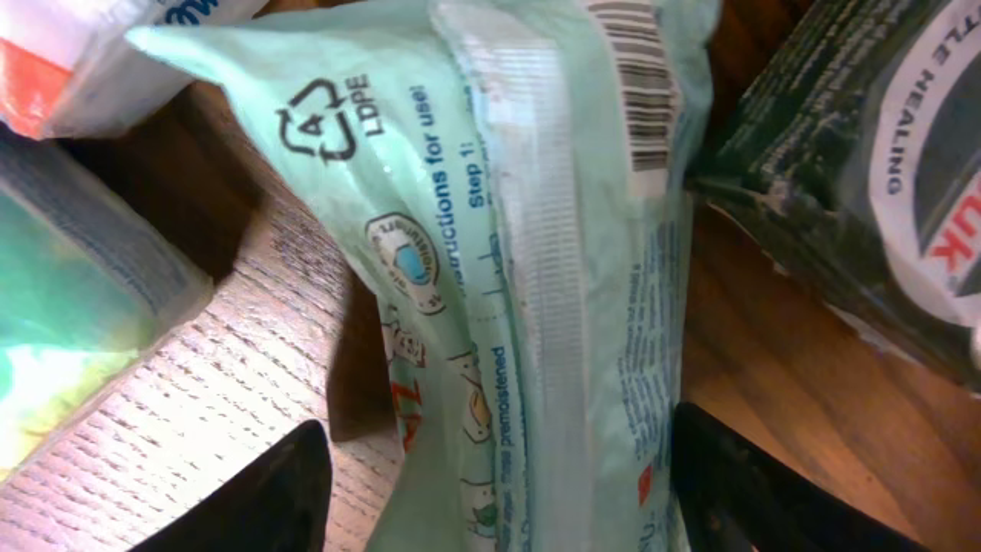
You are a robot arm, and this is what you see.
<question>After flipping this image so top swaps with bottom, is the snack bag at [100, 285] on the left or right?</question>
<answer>left</answer>
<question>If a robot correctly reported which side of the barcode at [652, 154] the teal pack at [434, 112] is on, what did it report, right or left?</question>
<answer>left</answer>
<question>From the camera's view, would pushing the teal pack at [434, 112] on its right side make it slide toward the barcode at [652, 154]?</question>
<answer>no</answer>
